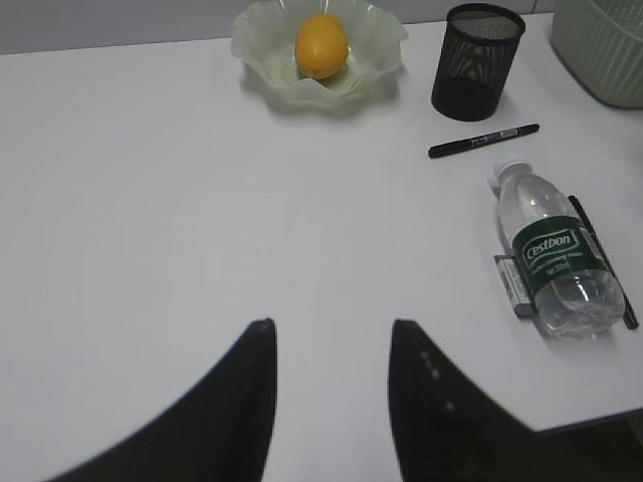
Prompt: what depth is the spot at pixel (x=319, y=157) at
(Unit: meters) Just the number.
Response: 0.520

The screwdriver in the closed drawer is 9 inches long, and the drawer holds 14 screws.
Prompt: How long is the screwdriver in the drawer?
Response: 9 inches

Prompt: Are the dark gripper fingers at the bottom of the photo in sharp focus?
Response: No, the gripper fingers look blurry compared with the objects on the table.

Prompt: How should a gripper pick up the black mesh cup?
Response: Grip it gently around its sides and keep it upright so the thin mesh isn't bent.

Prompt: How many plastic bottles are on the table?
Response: One

